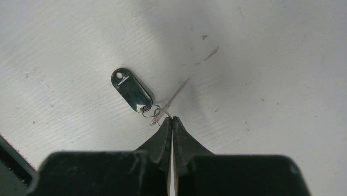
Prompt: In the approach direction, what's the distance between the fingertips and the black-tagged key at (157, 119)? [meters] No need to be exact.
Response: About 0.02 m

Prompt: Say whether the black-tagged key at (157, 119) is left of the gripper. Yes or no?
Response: Yes

